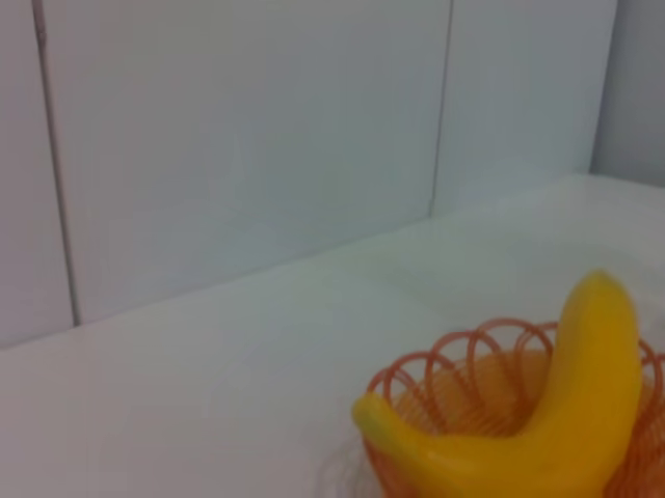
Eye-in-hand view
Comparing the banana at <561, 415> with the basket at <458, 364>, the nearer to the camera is the banana.
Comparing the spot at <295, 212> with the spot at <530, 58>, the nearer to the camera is the spot at <295, 212>.
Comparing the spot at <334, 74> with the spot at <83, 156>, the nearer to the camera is the spot at <83, 156>.
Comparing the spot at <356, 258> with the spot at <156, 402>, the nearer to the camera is the spot at <156, 402>.
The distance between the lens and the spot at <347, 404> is 35 cm.
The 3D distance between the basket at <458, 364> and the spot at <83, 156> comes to 25 cm.
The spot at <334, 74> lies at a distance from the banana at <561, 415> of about 34 cm.
